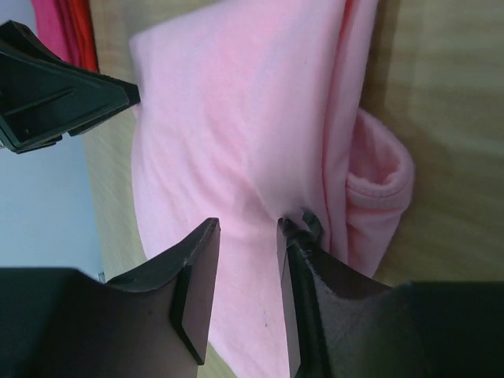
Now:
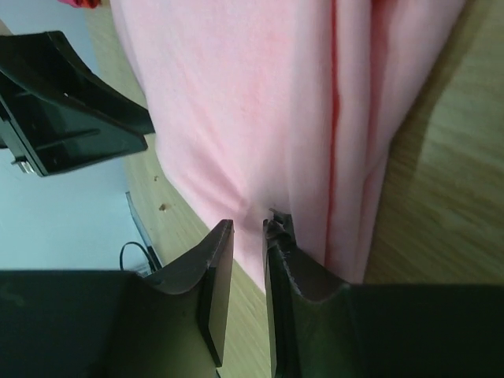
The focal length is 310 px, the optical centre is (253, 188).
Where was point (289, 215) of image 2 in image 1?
moved
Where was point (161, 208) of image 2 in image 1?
hidden
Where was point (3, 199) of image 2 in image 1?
out of view
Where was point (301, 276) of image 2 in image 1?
on the gripper
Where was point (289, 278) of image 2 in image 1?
on the gripper
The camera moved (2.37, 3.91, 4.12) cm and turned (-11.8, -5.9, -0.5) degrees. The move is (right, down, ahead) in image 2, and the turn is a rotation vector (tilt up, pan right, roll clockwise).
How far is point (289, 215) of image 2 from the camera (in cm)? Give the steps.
Match in image 1: it moved, so can't triangulate
Estimated depth ≈ 13.1 cm
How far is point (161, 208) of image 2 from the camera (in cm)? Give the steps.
Match in image 1: hidden, so can't triangulate
Estimated depth ≈ 42.9 cm
